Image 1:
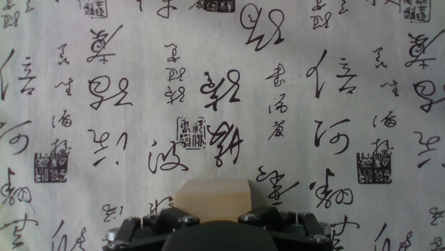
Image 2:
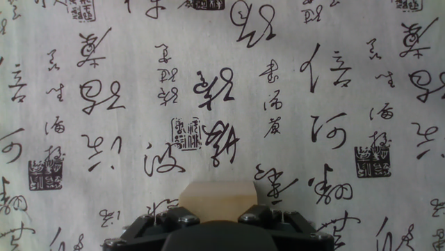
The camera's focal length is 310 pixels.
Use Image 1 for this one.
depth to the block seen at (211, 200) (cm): 24.4
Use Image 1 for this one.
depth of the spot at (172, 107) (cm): 30.5
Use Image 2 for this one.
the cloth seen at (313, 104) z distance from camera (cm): 29.3
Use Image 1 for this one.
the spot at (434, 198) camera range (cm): 29.1
